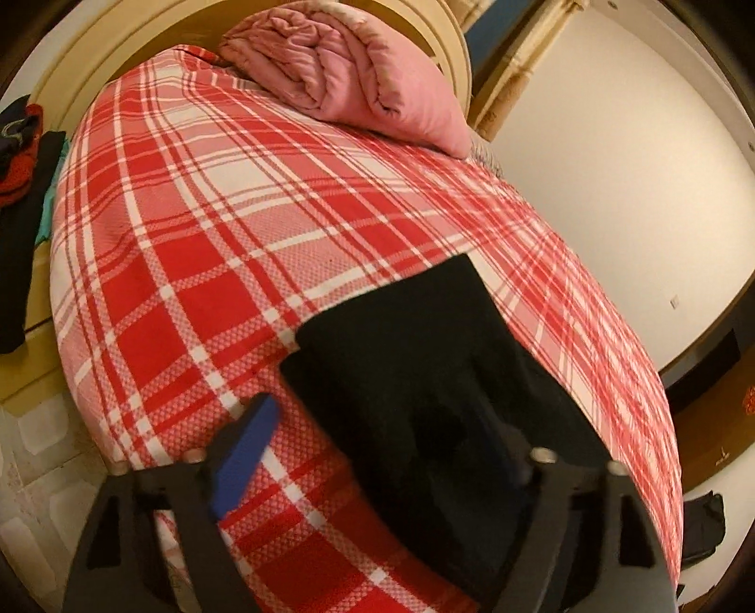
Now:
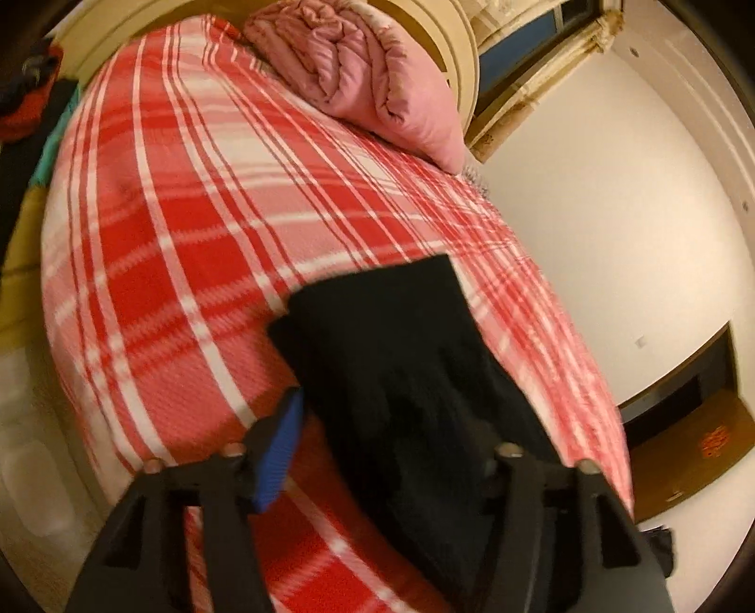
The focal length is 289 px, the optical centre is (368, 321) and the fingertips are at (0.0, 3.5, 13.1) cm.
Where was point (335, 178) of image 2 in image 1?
[337, 188]
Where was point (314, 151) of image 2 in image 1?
[312, 162]
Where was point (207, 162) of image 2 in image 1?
[200, 197]
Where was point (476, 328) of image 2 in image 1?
[507, 327]
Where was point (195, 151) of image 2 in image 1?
[185, 187]
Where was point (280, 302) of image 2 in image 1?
[291, 336]
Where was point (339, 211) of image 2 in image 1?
[346, 223]
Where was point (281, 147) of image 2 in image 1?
[276, 166]
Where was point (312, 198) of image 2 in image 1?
[314, 214]
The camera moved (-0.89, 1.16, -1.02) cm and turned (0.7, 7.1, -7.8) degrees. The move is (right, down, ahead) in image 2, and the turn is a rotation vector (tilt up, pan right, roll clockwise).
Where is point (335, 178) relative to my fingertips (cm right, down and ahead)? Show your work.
Match in image 1: (337, 188)
Lens distortion: too large to triangulate
Depth ≈ 23.1 cm
Right of the camera ≈ -2.9 cm
Down from the camera ≈ -12.6 cm
From the fingertips = (right, down, depth) − fingertips = (-2.9, -12.6, 23.1) − (0.0, 3.5, 13.1) = (-2.9, -16.1, 10.0) cm
Is that point where the fingertips would close? no
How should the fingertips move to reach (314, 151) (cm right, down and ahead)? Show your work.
Match in image 1: (312, 162)
Lens distortion: too large to triangulate
Depth ≈ 23.9 cm
Right of the camera ≈ -5.2 cm
Down from the camera ≈ -16.4 cm
From the fingertips = (right, down, depth) − fingertips = (-5.2, -16.4, 23.9) − (0.0, 3.5, 13.1) = (-5.2, -19.9, 10.8) cm
Is that point where the fingertips would close? no
